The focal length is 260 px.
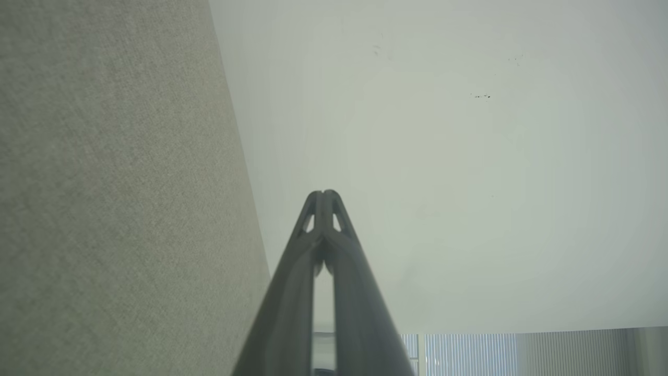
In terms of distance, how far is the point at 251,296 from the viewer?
1.318ft

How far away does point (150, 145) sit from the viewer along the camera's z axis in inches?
7.17

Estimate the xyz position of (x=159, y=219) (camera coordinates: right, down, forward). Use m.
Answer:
(-0.133, 0.030, 0.193)

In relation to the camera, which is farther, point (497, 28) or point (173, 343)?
point (497, 28)

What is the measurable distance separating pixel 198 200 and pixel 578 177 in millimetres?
686

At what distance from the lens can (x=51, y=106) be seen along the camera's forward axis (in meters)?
0.117

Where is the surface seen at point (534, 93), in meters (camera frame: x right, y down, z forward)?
(0.349, -0.151, 0.436)

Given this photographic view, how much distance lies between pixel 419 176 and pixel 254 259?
1.119 ft

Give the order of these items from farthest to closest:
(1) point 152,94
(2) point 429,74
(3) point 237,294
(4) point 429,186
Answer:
(4) point 429,186, (2) point 429,74, (3) point 237,294, (1) point 152,94

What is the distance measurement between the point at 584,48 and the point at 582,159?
0.691ft

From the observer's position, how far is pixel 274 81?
46.3 centimetres

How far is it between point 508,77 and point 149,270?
0.547m

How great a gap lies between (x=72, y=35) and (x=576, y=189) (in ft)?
2.499

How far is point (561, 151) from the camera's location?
482 mm

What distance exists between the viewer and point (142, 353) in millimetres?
178

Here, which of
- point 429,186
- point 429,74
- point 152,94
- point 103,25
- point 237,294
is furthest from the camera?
point 429,186

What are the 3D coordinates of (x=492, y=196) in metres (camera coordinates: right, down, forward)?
(0.332, 0.035, 0.531)

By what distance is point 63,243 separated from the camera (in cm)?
12.5

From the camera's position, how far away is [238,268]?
1.131 ft

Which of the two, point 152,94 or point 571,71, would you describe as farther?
point 571,71

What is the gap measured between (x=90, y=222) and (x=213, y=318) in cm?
18.7

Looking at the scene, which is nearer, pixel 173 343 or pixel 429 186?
pixel 173 343

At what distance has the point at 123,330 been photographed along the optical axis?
16.2cm
